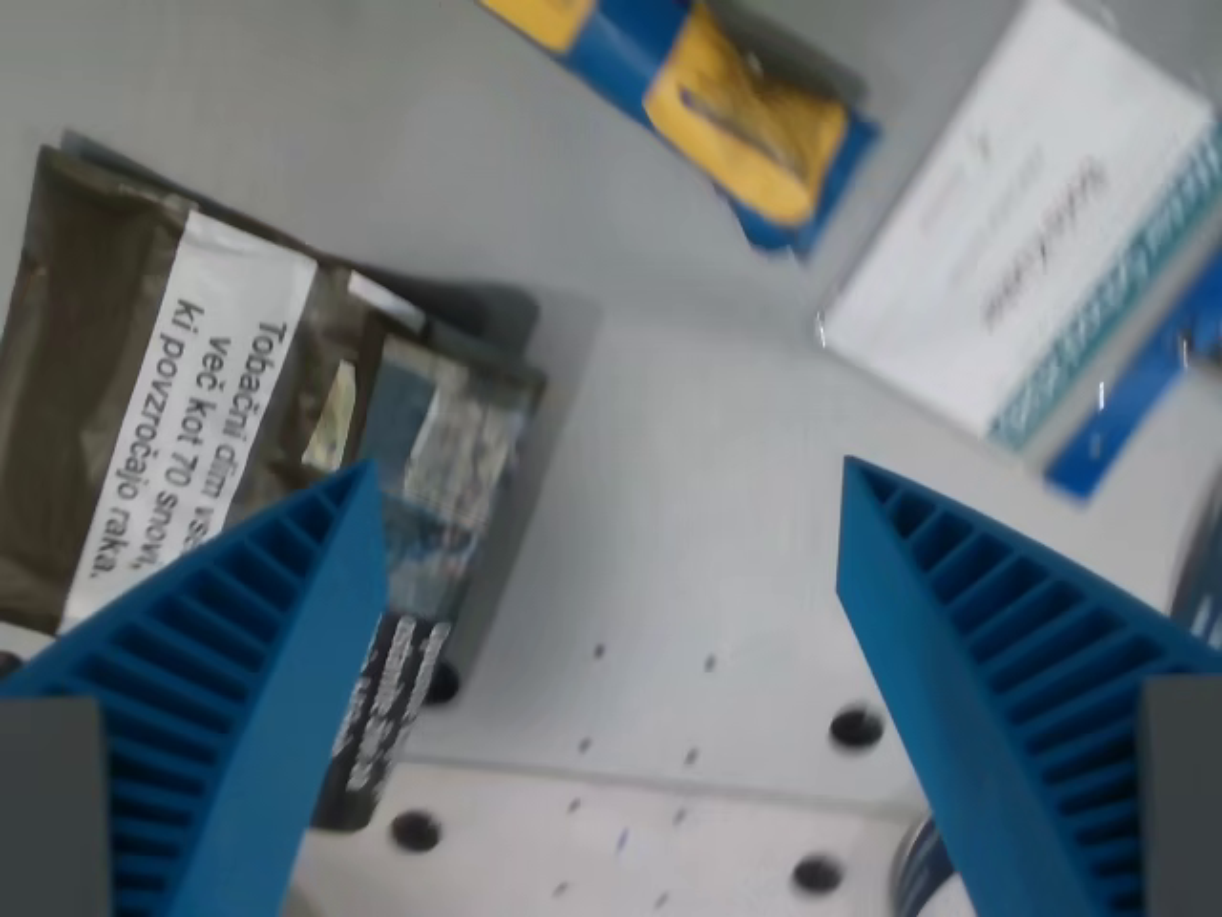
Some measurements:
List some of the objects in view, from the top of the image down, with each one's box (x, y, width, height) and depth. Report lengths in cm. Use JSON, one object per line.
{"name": "blue and yellow wrapper", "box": [481, 0, 395, 256], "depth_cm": 28.1}
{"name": "white and teal packet", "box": [823, 0, 399, 468], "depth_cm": 31.6}
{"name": "blue plastic wrapper", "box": [1046, 252, 176, 247], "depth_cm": 33.0}

